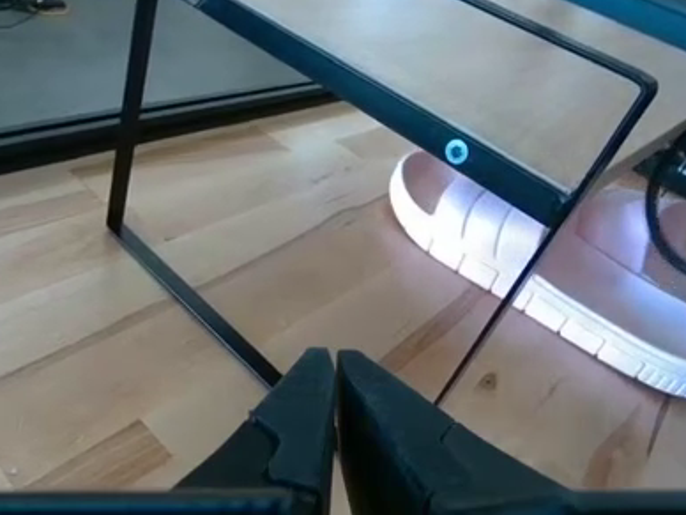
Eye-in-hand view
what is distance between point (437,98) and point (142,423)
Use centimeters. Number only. 17.8
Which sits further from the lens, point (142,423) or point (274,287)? point (274,287)
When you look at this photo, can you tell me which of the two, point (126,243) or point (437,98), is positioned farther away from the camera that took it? point (126,243)
